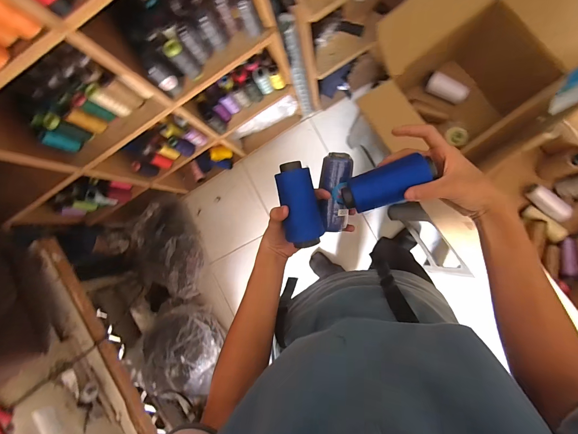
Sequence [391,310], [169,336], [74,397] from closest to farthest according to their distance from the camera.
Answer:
[391,310], [74,397], [169,336]

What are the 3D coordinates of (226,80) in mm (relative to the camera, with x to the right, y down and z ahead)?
(-212, -460, 952)

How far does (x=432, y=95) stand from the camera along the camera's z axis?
0.797 m

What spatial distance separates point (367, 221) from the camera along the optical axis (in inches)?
51.32

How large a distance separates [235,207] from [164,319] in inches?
24.07

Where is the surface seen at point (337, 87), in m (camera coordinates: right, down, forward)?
(0.216, -0.583, 1.264)

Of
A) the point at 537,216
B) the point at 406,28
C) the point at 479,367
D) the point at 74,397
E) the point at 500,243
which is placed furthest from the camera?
the point at 537,216

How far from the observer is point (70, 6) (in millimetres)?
449

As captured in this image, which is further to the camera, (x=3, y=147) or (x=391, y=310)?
(x=3, y=147)

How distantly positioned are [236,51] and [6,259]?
2.540 ft

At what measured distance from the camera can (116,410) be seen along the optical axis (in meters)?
0.713

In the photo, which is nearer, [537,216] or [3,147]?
[3,147]

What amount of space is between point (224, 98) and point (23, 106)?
0.520 metres

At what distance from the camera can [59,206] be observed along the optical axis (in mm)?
1008

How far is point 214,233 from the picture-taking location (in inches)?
58.19

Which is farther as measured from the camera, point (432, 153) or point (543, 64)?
point (543, 64)

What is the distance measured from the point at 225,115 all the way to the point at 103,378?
2.854 feet

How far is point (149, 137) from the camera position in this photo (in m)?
1.013

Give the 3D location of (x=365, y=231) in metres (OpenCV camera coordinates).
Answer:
(0.355, 0.068, 1.303)

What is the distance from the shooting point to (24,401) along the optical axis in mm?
610

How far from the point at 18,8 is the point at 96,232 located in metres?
0.949

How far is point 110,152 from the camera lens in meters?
0.821

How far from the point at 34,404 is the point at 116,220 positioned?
2.439 ft
